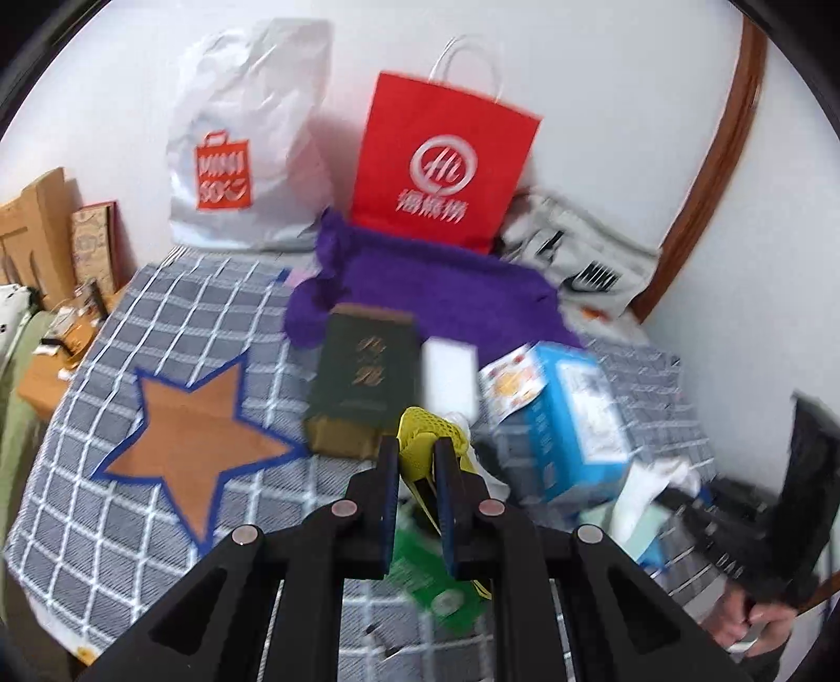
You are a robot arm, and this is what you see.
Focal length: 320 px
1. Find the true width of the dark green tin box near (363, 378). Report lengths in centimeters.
About 7.7 cm across.
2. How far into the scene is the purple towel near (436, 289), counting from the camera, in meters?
Estimated at 0.439 m.
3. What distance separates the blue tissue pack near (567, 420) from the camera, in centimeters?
About 27.0 cm.
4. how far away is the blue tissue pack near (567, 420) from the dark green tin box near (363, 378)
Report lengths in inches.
They're about 7.3 in apart.
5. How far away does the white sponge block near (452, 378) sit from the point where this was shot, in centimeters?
Roughly 29.7 cm from the viewpoint.
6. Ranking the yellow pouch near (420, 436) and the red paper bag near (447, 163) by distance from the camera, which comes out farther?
That's the red paper bag.
